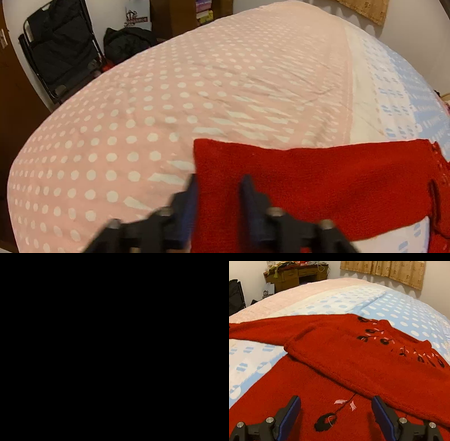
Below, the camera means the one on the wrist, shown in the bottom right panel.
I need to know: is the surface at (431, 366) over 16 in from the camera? No.
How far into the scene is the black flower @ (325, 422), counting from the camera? The camera is 4.1 in from the black flower @ (325, 422).
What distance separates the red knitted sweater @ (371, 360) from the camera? It's 7.3 in away.
